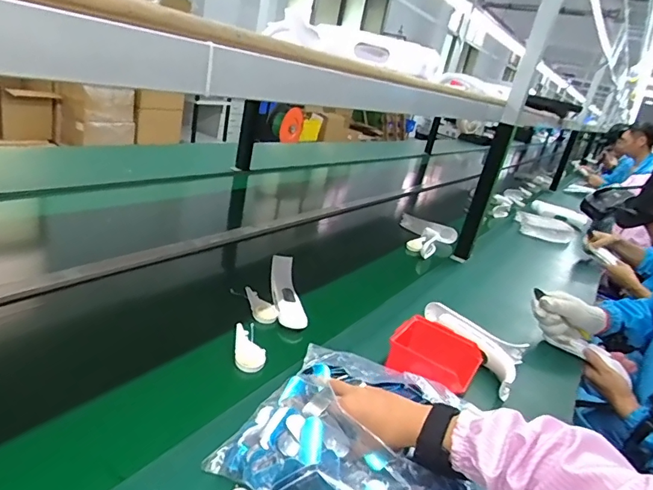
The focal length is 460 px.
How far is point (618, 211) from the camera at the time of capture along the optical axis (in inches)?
30.03

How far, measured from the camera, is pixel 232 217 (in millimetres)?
1760

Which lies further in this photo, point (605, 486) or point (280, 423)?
point (280, 423)

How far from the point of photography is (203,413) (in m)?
0.732

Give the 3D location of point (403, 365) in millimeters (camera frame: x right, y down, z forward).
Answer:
(121, 190, 726)

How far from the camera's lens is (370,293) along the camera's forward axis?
4.224 feet

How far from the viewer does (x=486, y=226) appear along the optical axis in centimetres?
196.1

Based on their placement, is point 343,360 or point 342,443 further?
point 343,360

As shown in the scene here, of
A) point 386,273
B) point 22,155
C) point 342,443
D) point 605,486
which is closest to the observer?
point 605,486

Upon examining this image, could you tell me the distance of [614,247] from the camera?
1.606 meters

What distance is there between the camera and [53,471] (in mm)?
628

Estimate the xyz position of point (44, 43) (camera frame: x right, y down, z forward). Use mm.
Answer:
(-878, -629, 1440)

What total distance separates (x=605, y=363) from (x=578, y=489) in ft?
1.987

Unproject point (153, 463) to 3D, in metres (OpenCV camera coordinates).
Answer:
(-0.188, 0.238, 0.502)

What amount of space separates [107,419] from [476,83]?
1.260 metres

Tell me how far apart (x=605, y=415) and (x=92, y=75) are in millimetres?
1747

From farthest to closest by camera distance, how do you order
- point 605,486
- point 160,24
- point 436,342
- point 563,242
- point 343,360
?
point 563,242 → point 436,342 → point 343,360 → point 605,486 → point 160,24

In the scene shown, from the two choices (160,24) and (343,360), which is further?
(343,360)

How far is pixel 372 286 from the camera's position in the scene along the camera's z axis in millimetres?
1285

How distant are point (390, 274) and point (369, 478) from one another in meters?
0.823

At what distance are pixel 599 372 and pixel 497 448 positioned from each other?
23.09 inches

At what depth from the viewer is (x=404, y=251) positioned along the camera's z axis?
1318 mm

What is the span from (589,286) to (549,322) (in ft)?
1.806
